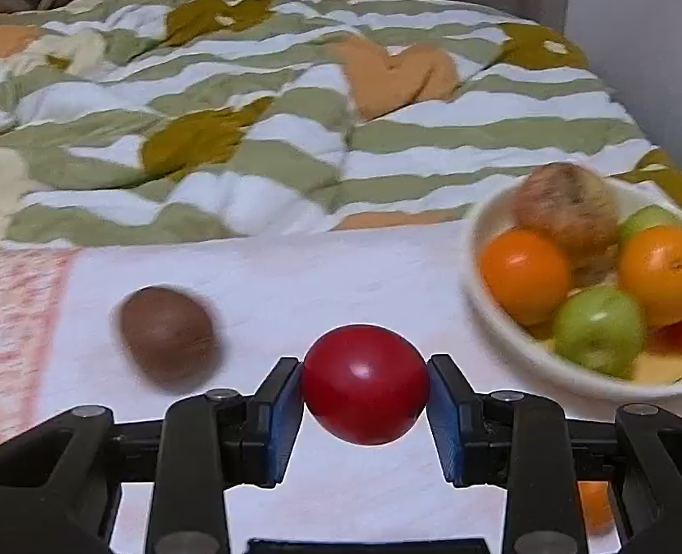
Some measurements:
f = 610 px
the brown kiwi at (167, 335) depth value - 31.0 cm
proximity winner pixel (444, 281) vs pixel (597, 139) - Pixel (444, 281)
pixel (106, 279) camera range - 38.2 cm
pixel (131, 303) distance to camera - 32.3 cm
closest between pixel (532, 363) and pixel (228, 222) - Pixel (532, 363)
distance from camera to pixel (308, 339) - 35.7 cm
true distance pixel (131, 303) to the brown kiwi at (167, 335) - 3.2 cm
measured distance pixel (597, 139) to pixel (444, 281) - 59.7 cm
